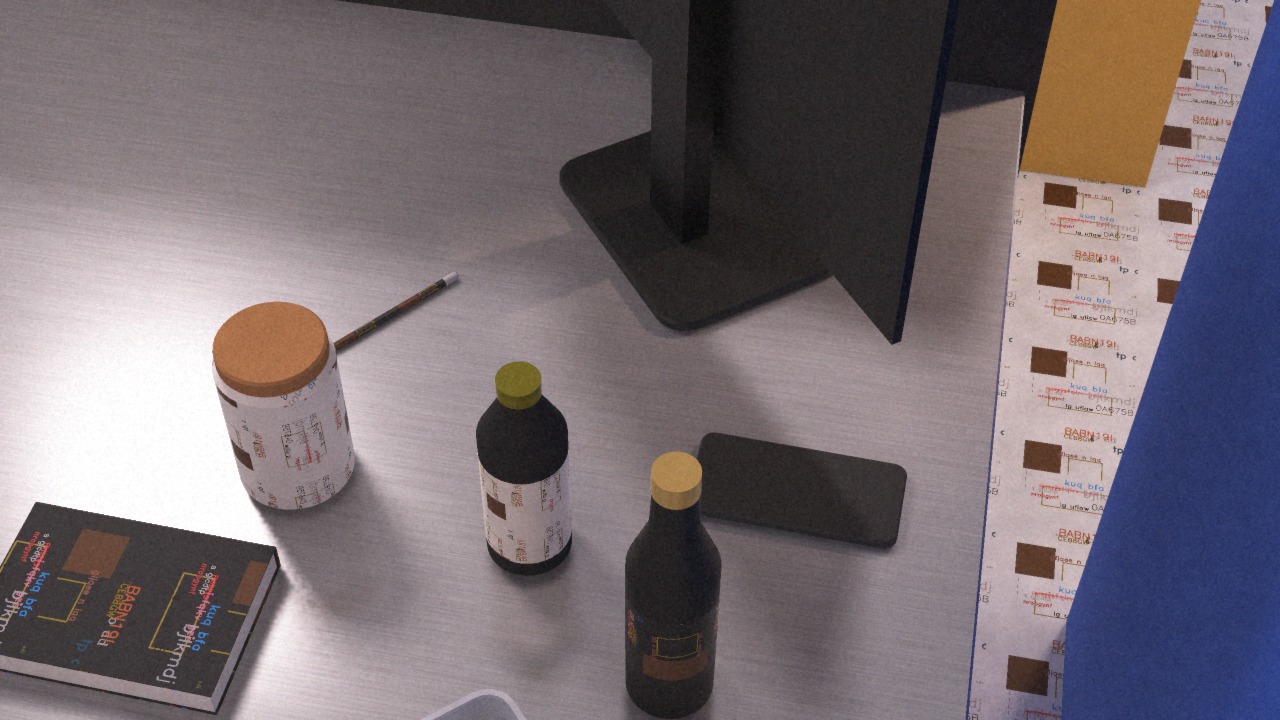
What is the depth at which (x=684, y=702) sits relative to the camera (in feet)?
3.89

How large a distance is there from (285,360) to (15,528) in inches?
10.11

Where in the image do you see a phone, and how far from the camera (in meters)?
[801, 490], 1.316 meters

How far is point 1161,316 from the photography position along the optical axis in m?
2.60

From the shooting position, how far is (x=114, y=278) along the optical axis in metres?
1.47

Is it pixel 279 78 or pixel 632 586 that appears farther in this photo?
pixel 279 78

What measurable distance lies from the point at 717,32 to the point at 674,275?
0.22m

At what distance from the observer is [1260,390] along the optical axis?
1.35 metres

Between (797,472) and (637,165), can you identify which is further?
(637,165)

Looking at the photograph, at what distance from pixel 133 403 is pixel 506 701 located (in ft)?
1.35

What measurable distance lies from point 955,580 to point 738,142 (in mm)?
368

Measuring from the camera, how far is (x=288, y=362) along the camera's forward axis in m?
1.22

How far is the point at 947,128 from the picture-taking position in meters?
1.59

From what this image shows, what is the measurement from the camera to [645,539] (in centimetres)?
108.8

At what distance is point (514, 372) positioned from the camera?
116.4cm

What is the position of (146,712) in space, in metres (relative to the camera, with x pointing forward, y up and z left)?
(1.200, -0.236, 0.330)

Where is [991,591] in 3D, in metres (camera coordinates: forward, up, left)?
(2.279, -0.294, -0.447)

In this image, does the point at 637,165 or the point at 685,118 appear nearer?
the point at 685,118

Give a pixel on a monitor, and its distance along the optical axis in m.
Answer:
(796, 130), 1.274 m
